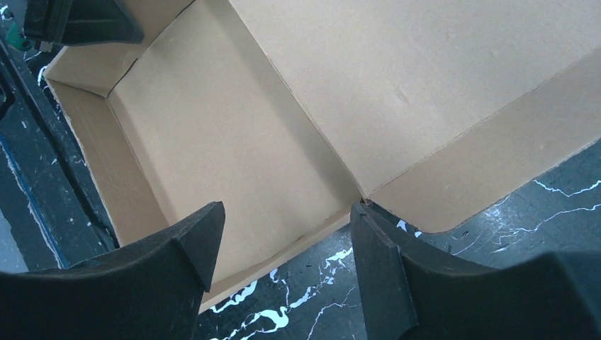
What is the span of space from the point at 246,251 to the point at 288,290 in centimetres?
5.0

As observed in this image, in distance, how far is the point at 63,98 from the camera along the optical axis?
0.943 feet

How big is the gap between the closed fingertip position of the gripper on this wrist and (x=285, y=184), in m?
0.112

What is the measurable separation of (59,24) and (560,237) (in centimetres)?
37.6

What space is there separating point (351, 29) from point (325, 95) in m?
0.045

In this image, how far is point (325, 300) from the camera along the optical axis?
250 millimetres

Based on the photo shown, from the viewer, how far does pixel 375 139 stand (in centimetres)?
18.4

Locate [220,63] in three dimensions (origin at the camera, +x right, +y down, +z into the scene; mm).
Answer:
(-75, -103, 286)

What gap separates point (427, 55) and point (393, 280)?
0.489 ft

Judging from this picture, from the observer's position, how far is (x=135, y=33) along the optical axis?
0.287 meters

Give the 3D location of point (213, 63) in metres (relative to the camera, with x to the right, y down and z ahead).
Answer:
(-0.082, -0.104, 0.288)

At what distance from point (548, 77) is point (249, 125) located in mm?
211

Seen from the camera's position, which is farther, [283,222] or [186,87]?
[186,87]

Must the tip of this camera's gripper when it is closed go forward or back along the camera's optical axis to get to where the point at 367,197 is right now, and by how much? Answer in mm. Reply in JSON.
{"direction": "forward", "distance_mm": 33}

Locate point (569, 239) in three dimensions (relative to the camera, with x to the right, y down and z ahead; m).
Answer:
(0.173, 0.043, 0.196)

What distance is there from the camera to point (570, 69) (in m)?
0.162

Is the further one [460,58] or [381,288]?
[460,58]

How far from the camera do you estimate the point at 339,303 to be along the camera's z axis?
0.246 metres

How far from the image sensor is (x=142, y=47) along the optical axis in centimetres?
31.3

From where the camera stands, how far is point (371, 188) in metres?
0.182

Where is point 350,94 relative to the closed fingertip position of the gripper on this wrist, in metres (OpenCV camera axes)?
(0.038, -0.066, 0.041)

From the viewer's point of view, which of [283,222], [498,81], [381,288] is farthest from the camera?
[283,222]

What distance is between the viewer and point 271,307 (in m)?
0.267

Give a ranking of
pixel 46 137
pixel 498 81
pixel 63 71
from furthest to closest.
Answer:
pixel 46 137
pixel 63 71
pixel 498 81

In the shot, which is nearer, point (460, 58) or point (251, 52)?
point (460, 58)

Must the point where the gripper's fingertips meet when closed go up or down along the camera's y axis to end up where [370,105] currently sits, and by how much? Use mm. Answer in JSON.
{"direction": "up", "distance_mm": 59}

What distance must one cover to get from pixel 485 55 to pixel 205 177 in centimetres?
23.8
